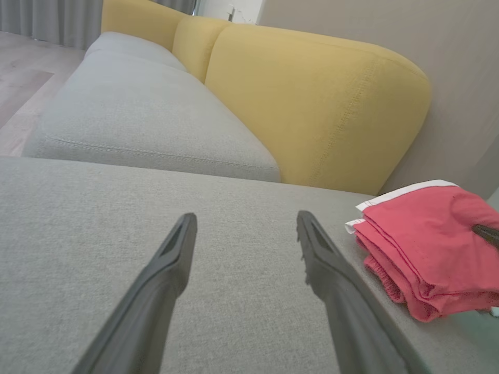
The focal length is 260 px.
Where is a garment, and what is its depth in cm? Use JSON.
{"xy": [444, 273], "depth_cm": 25.1}
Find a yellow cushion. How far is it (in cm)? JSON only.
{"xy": [326, 94], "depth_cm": 61.6}
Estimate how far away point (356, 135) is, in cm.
61.0
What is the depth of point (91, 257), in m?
0.20
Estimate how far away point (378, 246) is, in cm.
28.6
